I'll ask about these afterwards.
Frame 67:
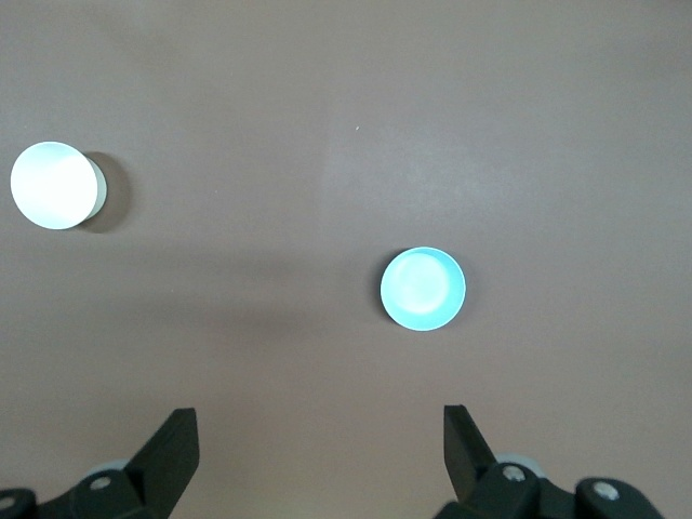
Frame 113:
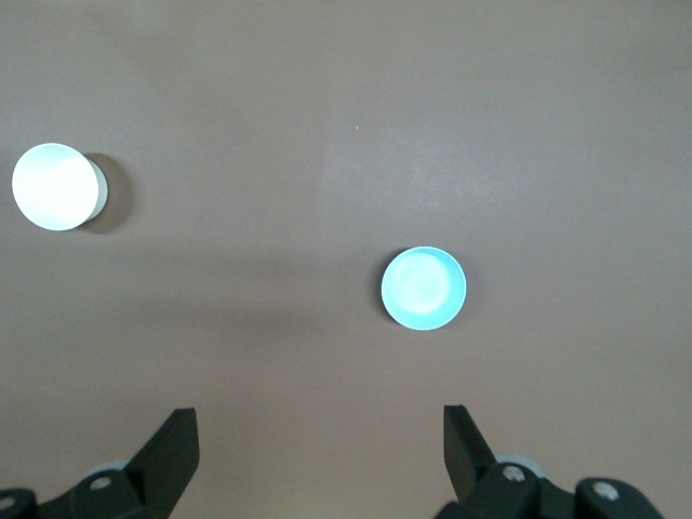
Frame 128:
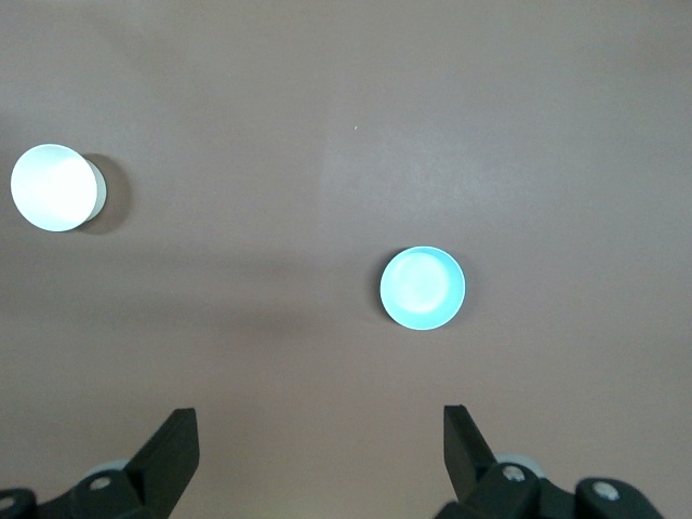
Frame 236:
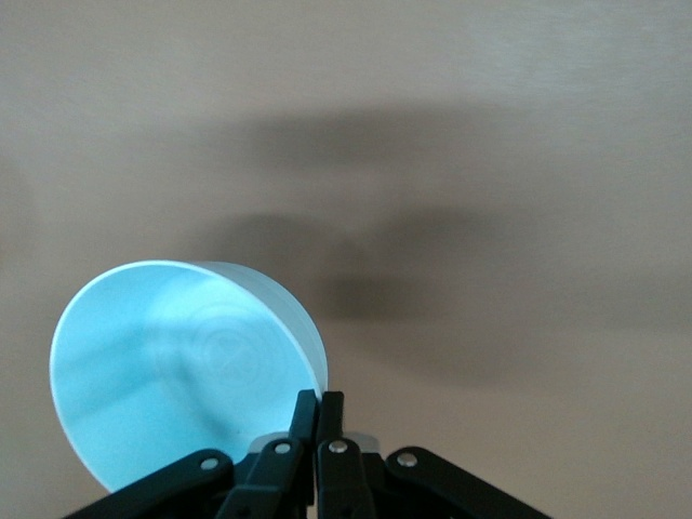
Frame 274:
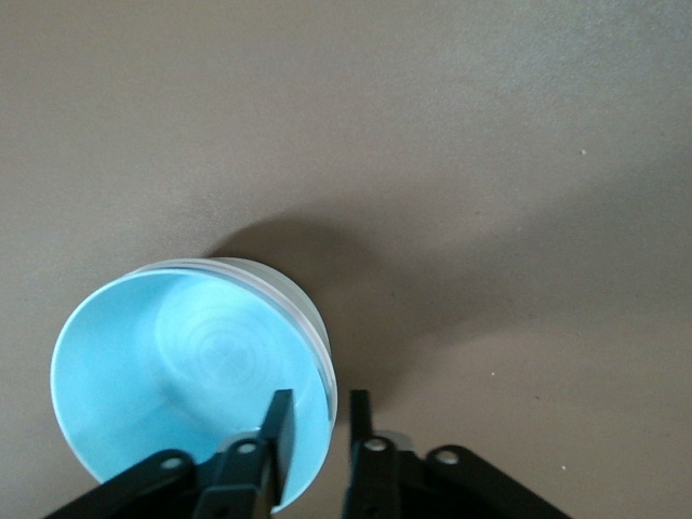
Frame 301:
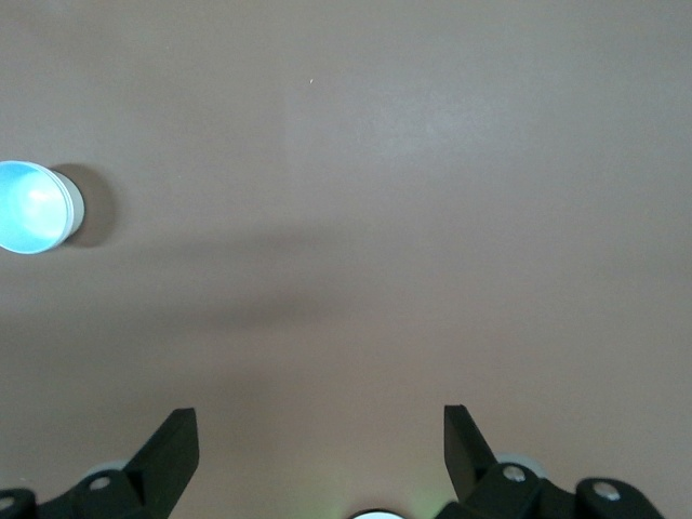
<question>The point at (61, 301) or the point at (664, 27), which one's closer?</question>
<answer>The point at (664, 27) is closer to the camera.</answer>
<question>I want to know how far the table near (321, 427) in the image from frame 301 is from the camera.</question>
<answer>26.3 inches from the camera.</answer>
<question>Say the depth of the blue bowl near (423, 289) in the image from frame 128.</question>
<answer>About 24.6 inches.</answer>
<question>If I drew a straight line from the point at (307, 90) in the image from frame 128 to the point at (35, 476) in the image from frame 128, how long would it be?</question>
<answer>~29.5 inches</answer>
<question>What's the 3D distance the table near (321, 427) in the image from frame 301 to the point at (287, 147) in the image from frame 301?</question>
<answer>It's about 17.2 inches.</answer>
